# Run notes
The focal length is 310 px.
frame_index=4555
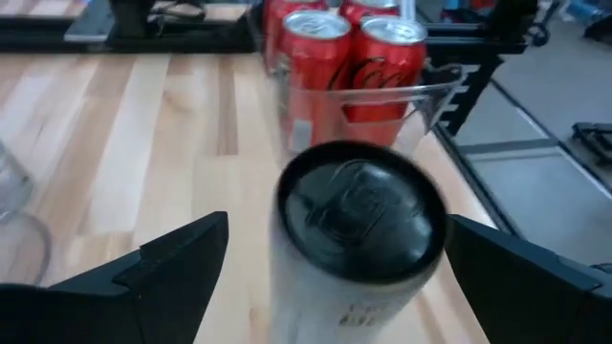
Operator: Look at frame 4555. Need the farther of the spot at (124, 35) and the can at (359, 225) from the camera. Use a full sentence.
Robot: Between the can at (359, 225) and the spot at (124, 35), the one that lies farther from the camera is the spot at (124, 35).
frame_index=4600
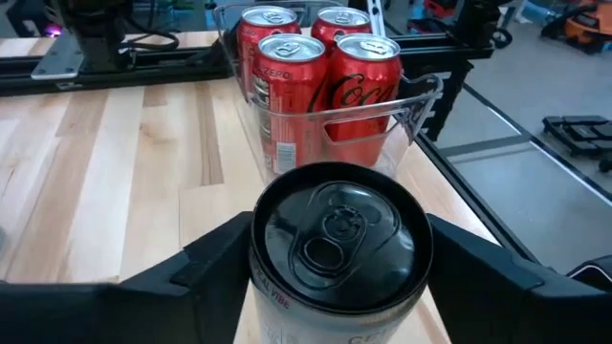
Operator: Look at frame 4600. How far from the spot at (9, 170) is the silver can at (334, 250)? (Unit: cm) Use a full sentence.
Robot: The 3D distance between the silver can at (334, 250) and the spot at (9, 170) comes to 37.4 centimetres.
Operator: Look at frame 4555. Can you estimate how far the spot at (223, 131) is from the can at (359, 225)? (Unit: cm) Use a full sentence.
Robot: The spot at (223, 131) lies at a distance from the can at (359, 225) of about 27.7 centimetres.
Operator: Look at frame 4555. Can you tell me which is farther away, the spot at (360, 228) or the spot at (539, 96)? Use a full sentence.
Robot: Seen from the camera, of the spot at (360, 228) and the spot at (539, 96) the further one is the spot at (539, 96).
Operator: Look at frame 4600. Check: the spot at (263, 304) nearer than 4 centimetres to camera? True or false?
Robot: false
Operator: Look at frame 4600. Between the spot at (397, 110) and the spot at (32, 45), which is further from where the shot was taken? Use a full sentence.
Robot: Ranking the spot at (32, 45) and the spot at (397, 110) by depth, the farther comes out as the spot at (32, 45).
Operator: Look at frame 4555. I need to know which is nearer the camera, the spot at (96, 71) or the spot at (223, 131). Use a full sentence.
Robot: Comparing the spot at (96, 71) with the spot at (223, 131), the nearer to the camera is the spot at (223, 131).
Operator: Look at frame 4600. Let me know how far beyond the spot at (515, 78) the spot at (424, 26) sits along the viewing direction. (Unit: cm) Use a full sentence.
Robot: The spot at (424, 26) sits deeper in the scene than the spot at (515, 78), by 55.4 centimetres.
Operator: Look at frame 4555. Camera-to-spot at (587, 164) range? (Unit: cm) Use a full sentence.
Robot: The picture puts the spot at (587, 164) at a depth of 165.7 centimetres.
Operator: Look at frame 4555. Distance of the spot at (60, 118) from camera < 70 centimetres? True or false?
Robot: true
